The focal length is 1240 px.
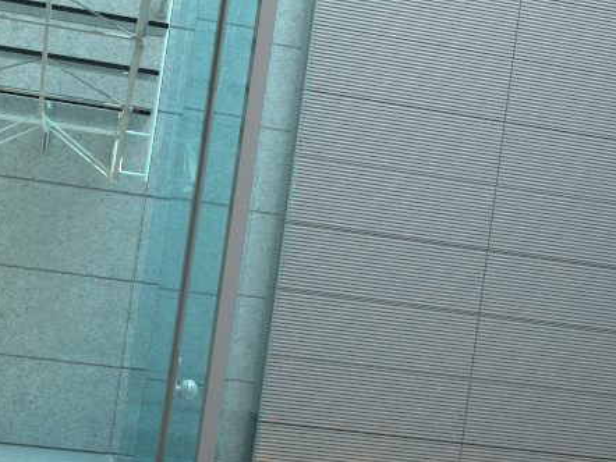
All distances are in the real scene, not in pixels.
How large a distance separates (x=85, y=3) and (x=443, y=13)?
1.68 m

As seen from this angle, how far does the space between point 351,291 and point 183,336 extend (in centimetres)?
304

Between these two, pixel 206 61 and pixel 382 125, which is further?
pixel 382 125

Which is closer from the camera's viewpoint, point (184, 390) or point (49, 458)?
point (184, 390)

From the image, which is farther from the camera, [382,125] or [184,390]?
[382,125]

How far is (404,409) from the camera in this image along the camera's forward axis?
19.2 ft

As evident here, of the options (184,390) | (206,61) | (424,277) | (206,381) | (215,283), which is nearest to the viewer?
(206,381)

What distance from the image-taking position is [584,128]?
599 cm

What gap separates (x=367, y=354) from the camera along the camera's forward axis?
580cm

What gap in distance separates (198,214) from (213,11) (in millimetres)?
696

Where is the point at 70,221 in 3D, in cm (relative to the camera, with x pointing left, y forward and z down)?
(109, 571, -4)

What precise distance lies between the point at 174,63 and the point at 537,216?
209 centimetres

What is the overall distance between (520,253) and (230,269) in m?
3.95

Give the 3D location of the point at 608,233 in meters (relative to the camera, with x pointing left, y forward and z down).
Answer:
(-1.47, 6.00, 0.01)

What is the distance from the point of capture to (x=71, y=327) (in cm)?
572

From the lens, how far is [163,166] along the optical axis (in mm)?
4537

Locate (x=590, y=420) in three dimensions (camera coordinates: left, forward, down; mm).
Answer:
(-1372, 5995, 924)

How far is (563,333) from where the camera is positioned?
5.97 metres

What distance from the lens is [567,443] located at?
5.99 metres

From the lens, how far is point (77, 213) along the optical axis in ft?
18.8

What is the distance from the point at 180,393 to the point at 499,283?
11.3ft

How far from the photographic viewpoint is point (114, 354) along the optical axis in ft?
18.9

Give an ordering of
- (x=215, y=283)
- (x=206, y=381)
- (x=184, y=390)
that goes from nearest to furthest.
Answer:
(x=206, y=381) < (x=215, y=283) < (x=184, y=390)
